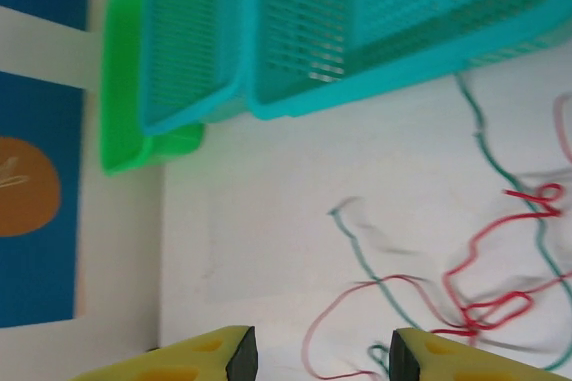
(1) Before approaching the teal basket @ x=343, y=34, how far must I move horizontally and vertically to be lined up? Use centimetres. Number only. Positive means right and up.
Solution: +2, +5
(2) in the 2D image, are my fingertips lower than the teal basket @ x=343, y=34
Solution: yes
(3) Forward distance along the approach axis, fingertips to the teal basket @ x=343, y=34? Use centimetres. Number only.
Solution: 34
